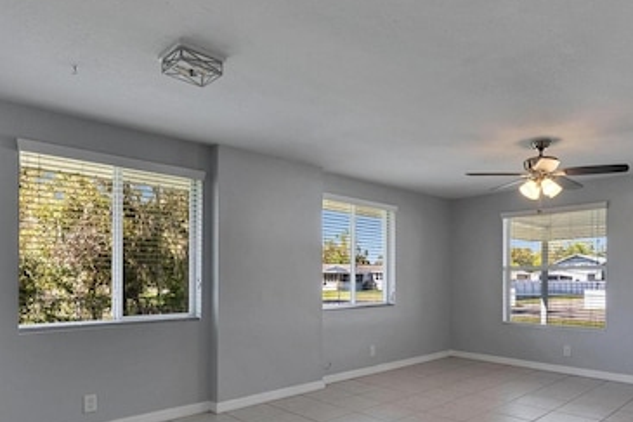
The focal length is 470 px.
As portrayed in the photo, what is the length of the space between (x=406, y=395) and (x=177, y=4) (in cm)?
401

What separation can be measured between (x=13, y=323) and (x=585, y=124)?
177 inches

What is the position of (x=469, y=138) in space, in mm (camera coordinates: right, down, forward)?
(1354, -619, 4055)

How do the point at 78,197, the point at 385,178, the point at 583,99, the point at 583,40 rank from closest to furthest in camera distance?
the point at 583,40 → the point at 583,99 → the point at 78,197 → the point at 385,178

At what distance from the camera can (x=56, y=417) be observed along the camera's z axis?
3550 millimetres

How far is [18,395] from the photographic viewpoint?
3.43 m

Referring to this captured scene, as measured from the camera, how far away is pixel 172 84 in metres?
3.24

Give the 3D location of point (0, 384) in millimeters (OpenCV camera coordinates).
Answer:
(-2164, 1229, 3388)

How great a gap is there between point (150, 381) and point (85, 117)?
2.17 metres

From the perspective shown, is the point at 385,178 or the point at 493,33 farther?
the point at 385,178

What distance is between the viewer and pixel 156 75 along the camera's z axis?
311 cm

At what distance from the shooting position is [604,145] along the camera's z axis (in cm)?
405

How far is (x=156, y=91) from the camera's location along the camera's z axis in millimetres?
3358

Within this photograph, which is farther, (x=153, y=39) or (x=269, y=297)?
(x=269, y=297)

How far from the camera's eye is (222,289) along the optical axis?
174 inches

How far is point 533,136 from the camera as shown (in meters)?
3.92

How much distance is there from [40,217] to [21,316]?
29.0 inches

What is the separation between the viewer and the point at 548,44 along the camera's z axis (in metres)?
2.42

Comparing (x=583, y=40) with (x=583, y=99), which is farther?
(x=583, y=99)

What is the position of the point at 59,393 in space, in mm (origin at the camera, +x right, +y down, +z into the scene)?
(-1892, 1383, 3582)

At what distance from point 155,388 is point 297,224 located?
82.3 inches

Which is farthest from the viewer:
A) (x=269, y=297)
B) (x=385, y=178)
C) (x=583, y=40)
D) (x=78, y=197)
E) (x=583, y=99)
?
(x=385, y=178)

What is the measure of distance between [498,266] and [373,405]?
10.2ft
